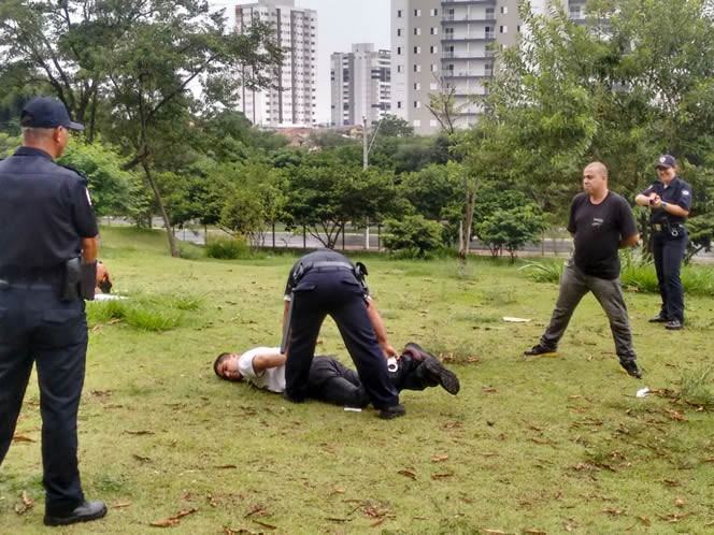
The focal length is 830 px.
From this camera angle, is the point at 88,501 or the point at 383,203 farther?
the point at 383,203

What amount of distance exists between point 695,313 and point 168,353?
5953 millimetres

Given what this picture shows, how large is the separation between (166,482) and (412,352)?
1867 millimetres

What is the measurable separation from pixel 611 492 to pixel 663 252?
483 cm

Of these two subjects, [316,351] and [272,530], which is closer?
[272,530]

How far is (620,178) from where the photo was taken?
1217cm

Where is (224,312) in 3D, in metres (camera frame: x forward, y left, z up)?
(8.78, 1.40, -0.47)

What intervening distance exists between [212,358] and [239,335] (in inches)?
36.7

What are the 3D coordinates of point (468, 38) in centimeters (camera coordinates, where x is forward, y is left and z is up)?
(7094, -947, 1953)

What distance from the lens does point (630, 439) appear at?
4.78 meters

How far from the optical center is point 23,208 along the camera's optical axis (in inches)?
134

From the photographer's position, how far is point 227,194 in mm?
24335

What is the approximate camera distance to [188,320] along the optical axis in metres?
7.96

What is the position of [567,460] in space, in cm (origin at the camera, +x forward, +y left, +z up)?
(439, -111, -102)

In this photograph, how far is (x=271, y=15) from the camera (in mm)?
79823

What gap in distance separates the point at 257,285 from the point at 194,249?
11503mm

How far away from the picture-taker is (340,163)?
107 feet

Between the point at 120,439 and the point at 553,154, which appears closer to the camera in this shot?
the point at 120,439

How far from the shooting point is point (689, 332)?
26.6 feet

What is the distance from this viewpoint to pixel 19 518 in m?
3.50

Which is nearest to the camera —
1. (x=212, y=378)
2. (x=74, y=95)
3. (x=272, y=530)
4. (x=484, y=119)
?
(x=272, y=530)

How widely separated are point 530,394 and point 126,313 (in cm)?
387

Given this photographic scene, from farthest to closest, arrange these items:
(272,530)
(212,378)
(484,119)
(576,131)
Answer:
1. (484,119)
2. (576,131)
3. (212,378)
4. (272,530)
